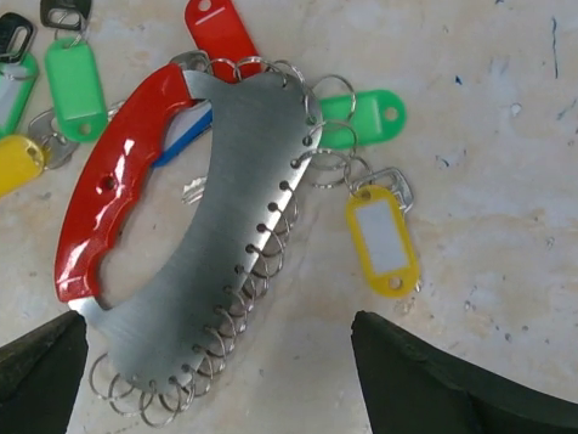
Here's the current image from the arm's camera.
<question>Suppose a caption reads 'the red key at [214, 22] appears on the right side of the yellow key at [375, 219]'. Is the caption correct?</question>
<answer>no</answer>
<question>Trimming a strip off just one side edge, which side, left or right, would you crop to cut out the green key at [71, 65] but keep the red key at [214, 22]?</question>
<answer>left</answer>
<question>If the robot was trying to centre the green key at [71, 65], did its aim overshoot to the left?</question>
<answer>no</answer>
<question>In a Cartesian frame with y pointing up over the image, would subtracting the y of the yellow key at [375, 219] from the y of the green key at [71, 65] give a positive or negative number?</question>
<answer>positive</answer>
